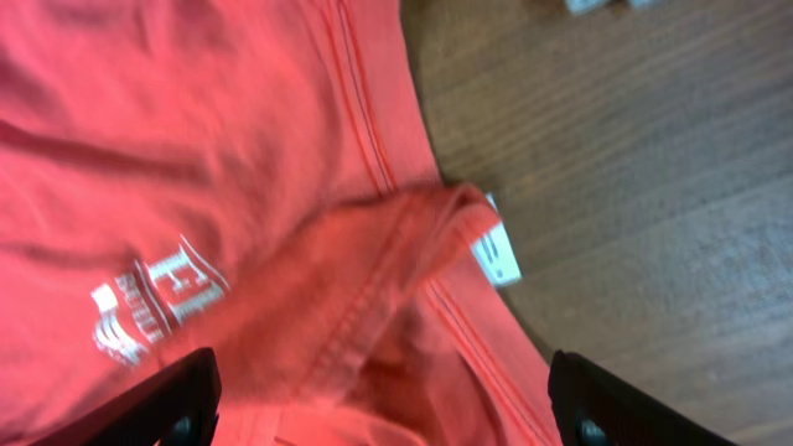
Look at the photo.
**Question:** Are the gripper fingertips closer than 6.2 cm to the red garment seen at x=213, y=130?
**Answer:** No

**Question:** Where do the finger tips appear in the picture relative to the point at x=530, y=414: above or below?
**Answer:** Above

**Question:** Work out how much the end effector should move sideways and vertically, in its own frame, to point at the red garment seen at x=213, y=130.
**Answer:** Left 6.8 cm, up 4.0 cm

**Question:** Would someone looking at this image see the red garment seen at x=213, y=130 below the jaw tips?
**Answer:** No

